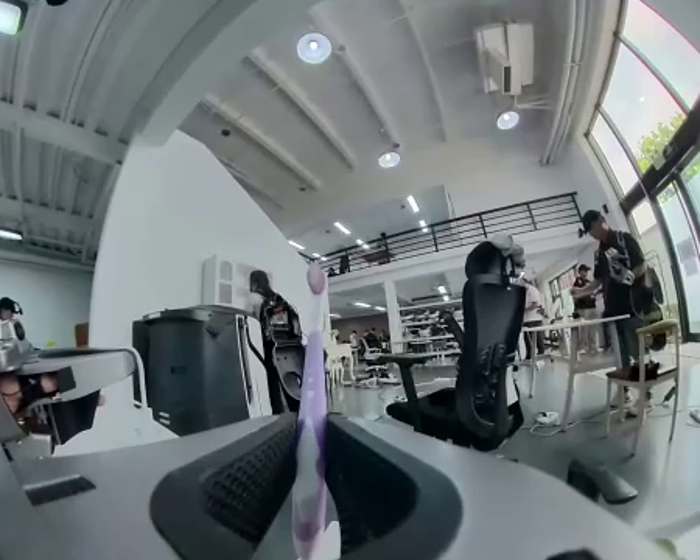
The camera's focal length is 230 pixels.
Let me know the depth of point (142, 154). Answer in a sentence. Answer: In this image, the depth of point (142, 154) is roughly 120.4 cm.
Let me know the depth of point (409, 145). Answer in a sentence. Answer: In this image, the depth of point (409, 145) is roughly 633.4 cm.
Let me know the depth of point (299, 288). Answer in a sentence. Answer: In this image, the depth of point (299, 288) is roughly 414.7 cm.
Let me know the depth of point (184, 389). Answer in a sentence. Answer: In this image, the depth of point (184, 389) is roughly 93.4 cm.
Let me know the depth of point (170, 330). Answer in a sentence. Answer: In this image, the depth of point (170, 330) is roughly 103.8 cm.
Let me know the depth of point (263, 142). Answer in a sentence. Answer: In this image, the depth of point (263, 142) is roughly 508.8 cm.
